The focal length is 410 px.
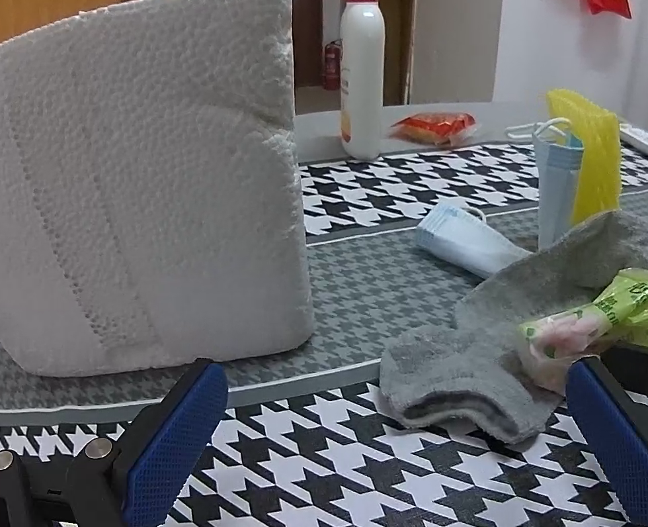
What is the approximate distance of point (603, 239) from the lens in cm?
16.6

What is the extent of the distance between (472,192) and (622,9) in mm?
1510

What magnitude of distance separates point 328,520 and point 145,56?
6.66 inches

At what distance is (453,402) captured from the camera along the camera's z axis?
14.9 centimetres

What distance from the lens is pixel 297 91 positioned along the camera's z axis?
3.466m

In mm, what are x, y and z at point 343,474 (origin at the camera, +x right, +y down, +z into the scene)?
(5, 83, 146)

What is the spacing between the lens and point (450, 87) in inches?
62.67

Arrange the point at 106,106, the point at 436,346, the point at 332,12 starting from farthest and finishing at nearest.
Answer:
the point at 332,12 → the point at 436,346 → the point at 106,106

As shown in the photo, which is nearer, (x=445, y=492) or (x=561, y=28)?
(x=445, y=492)

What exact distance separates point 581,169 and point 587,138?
0.017m

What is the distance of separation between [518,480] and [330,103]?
3.259 meters

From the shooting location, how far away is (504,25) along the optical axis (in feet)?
3.697

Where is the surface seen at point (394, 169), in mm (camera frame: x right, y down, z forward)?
(62, -84, 356)

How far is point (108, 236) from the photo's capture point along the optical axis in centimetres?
14.1

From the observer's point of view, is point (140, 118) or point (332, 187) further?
point (332, 187)

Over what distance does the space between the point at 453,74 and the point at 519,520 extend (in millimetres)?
1752

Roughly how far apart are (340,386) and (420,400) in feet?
0.137

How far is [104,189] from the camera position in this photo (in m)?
0.130

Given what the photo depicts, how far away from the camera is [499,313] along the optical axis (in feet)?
0.644

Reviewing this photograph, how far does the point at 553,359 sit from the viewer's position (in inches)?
5.82

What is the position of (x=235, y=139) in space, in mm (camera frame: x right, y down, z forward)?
(-30, -41, 130)

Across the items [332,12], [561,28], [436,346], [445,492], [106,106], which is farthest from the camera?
[332,12]
